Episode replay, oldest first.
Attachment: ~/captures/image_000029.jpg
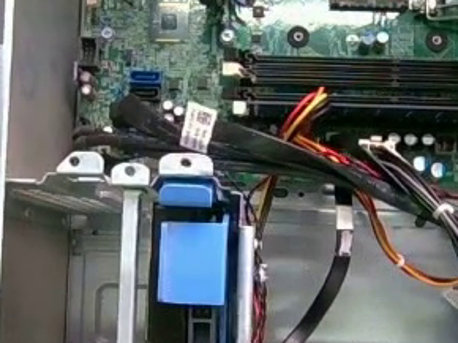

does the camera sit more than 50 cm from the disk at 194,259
No.
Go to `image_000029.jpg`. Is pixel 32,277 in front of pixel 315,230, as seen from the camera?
Yes.
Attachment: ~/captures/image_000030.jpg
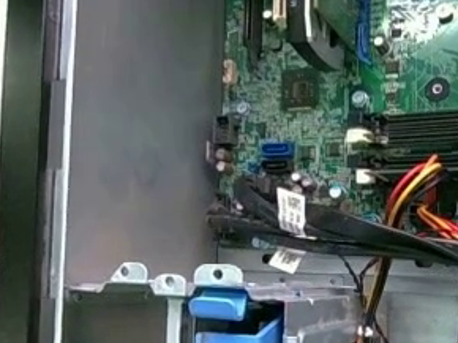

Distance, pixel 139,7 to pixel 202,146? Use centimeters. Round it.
The actual distance between pixel 139,7 and pixel 202,146 is close to 8 cm.
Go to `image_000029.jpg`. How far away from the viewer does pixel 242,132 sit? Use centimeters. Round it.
The camera is separated from pixel 242,132 by 27 cm.
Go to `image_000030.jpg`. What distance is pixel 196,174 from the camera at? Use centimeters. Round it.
Relative to the camera, pixel 196,174 sits at a depth of 34 cm.
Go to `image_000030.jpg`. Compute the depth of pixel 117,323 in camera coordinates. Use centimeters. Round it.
Measured from the camera, pixel 117,323 is 27 cm away.
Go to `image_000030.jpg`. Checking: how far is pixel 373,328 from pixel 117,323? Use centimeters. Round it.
The Euclidean distance from pixel 373,328 to pixel 117,323 measures 11 cm.
